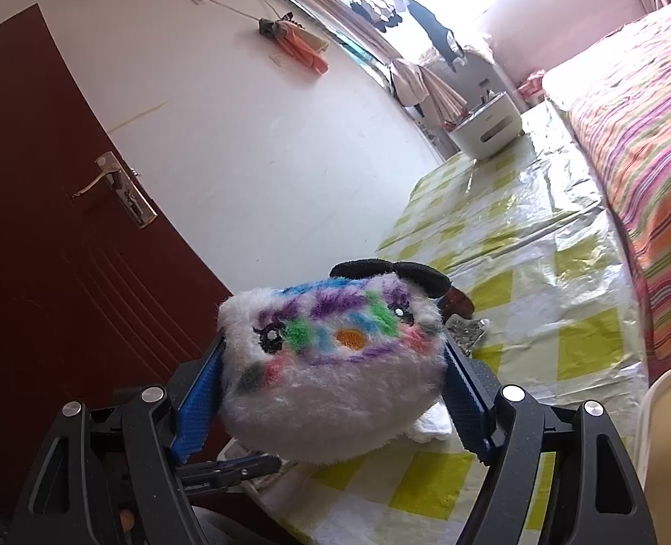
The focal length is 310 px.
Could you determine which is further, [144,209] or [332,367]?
[144,209]

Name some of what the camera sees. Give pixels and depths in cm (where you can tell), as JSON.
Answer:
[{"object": "dark red door", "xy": [30, 253]}, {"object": "fluffy white plush toy", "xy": [329, 377], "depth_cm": 9.2}, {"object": "blister pack", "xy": [467, 333], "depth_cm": 28.3}, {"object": "striped bed", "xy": [664, 152]}]

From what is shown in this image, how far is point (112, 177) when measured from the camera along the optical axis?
0.486 metres

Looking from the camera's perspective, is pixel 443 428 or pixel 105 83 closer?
pixel 443 428

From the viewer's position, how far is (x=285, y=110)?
105.8 cm

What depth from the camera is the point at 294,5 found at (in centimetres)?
133.4

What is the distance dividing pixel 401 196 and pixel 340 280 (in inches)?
50.09

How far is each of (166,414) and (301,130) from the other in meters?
1.170

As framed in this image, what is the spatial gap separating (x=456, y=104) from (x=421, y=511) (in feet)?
6.562

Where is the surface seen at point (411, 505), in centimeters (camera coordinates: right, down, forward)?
(5.7, 17.5, 17.6)

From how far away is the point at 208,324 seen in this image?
0.557 metres

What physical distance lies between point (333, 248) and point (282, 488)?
79.0 centimetres

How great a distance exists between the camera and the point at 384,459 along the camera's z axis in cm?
23.7

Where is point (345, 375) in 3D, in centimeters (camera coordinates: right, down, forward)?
(0.3, 3.2, 9.2)

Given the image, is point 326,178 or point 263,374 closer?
point 263,374

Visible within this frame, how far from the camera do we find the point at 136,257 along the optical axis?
504 millimetres

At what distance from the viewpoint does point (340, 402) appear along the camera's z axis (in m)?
0.088

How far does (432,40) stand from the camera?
149.1 cm
